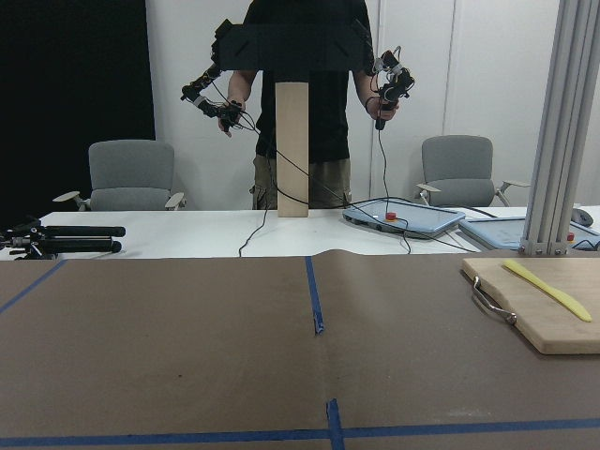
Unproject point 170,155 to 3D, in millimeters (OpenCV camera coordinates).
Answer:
(-674, -374, 2255)

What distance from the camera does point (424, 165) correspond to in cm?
247.9

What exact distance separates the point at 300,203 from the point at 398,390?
0.952 meters

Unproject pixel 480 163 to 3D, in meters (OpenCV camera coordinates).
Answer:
(1.033, -0.367, 2.503)

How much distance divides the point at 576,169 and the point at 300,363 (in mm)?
542

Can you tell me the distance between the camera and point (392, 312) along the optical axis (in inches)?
21.59

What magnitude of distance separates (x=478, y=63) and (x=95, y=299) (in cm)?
254.1

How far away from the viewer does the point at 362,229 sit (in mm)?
1223

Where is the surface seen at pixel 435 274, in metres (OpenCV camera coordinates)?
(0.205, 0.071, 0.662)

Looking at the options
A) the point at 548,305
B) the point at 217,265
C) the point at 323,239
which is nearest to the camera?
the point at 548,305

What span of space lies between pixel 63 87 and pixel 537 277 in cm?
240.7

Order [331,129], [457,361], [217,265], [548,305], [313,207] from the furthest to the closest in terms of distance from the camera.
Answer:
[313,207] > [331,129] > [217,265] > [548,305] > [457,361]

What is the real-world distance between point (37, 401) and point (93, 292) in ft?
0.758

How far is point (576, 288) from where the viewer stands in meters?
0.575

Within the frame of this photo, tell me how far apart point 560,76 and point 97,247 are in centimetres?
95.3

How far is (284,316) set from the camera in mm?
541

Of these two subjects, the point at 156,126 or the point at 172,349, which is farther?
the point at 156,126

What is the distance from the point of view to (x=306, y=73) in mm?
1222

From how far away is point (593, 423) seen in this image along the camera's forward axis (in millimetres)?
365

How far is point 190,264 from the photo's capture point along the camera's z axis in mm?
703

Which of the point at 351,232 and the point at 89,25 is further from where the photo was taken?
the point at 89,25

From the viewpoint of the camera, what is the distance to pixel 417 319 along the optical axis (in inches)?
20.98

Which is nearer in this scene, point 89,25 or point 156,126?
point 89,25
